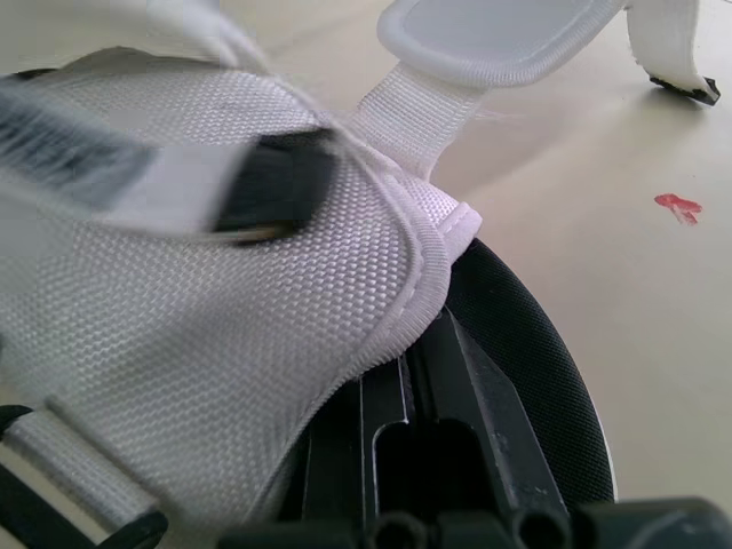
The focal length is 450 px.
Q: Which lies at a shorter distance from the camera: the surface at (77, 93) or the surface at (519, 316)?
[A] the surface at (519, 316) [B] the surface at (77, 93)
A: B
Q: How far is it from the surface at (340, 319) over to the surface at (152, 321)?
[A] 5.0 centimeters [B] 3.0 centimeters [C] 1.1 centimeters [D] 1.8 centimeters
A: B
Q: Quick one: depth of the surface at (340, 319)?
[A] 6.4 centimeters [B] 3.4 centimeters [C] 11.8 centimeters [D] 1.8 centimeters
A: A
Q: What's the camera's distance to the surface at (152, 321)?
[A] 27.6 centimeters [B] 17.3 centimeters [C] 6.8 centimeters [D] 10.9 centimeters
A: C
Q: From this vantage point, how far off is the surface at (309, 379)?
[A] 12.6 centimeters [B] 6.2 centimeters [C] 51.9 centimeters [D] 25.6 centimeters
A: B
